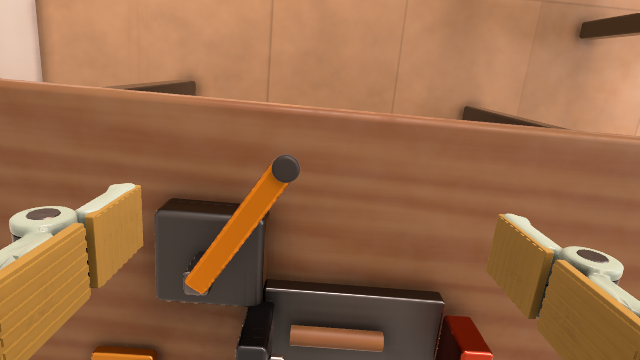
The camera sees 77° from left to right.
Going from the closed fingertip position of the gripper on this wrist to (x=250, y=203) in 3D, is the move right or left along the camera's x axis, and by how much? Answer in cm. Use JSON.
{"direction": "left", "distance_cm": 7.2}

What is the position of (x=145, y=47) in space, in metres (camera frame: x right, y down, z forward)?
(-0.533, -0.405, 1.228)

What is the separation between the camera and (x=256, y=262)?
51.3 cm

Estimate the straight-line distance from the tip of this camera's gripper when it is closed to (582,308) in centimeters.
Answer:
11.3

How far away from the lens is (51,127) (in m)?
0.514

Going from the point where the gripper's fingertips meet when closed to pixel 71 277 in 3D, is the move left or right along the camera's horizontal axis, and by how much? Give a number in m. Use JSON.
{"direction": "left", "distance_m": 0.089}

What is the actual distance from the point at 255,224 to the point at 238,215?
20mm

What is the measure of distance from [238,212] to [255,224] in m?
0.022

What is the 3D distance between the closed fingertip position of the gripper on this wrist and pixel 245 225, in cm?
23.7

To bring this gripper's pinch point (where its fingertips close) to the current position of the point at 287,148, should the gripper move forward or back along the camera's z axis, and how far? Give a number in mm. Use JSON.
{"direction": "forward", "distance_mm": 320}

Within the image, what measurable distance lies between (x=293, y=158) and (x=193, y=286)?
0.188 metres

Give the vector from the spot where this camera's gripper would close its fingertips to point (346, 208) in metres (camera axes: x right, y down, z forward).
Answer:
(0.036, 0.014, 0.343)

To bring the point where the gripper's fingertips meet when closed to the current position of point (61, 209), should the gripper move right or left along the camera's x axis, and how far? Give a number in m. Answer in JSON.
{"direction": "left", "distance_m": 0.101}

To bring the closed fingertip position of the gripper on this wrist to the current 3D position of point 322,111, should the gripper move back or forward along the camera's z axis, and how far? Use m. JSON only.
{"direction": "forward", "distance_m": 0.311}

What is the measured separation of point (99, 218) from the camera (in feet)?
0.520

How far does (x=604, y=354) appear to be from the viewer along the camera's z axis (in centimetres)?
12.9

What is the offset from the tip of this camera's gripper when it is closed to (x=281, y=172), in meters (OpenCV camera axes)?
(-0.037, -0.032, 0.187)

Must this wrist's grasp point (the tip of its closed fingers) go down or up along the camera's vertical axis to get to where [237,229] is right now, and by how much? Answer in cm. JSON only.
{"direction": "down", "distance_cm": 2.8}

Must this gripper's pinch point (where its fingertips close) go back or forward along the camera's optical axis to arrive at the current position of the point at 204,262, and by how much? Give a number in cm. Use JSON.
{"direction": "forward", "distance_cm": 23.3}

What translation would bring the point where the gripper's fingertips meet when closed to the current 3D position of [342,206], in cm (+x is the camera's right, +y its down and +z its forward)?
(3.1, 1.1, 34.2)
